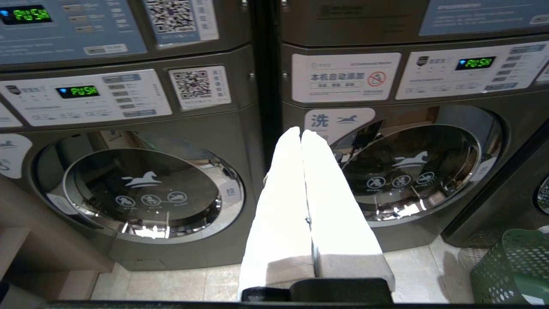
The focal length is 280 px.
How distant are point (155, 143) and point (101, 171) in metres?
0.20

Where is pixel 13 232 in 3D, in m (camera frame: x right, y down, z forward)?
(-0.839, 0.241, 0.894)

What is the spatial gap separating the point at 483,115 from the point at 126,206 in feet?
3.20

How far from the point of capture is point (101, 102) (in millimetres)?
530

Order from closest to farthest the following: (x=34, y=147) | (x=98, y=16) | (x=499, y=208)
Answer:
1. (x=98, y=16)
2. (x=34, y=147)
3. (x=499, y=208)

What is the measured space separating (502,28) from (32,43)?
76.4 centimetres

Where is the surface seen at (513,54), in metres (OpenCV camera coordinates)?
(0.440, -0.190, 0.512)

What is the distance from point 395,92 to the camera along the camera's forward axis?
560 millimetres

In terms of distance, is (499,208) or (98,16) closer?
(98,16)

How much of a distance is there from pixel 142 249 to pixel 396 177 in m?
0.93

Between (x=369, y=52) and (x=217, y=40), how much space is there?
0.26 metres

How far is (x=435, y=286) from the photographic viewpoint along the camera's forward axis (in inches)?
45.34

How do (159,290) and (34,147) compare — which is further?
(159,290)

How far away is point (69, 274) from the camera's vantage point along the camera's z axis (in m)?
1.21

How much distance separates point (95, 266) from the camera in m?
1.18

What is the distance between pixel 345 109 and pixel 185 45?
1.089ft

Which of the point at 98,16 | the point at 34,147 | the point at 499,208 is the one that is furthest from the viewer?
the point at 499,208

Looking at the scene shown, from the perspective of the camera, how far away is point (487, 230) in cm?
111.3

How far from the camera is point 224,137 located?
64.0 centimetres

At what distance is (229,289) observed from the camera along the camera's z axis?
1174 mm

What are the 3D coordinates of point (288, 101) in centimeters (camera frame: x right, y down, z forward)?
(3.0, -11.7, 58.8)

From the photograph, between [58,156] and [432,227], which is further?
[432,227]

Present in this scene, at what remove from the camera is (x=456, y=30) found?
0.46m
